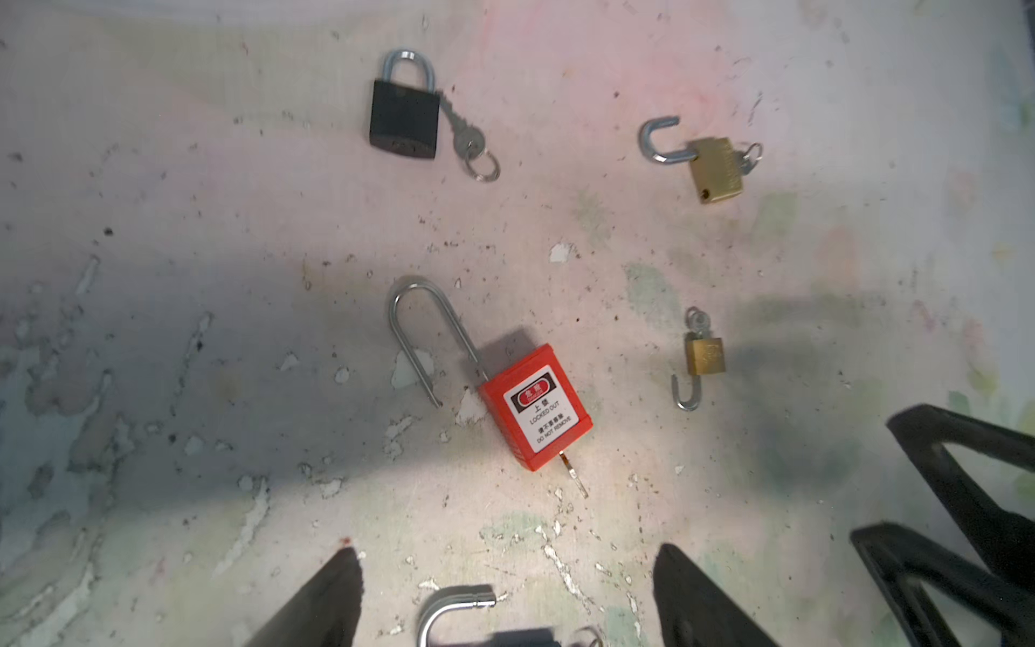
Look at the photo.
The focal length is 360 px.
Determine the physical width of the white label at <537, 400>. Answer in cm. 3 cm
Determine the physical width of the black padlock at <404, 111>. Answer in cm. 3 cm
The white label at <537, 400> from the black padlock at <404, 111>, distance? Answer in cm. 15 cm
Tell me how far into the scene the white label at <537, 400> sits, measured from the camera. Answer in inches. 7 in
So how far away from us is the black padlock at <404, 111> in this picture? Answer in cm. 18 cm
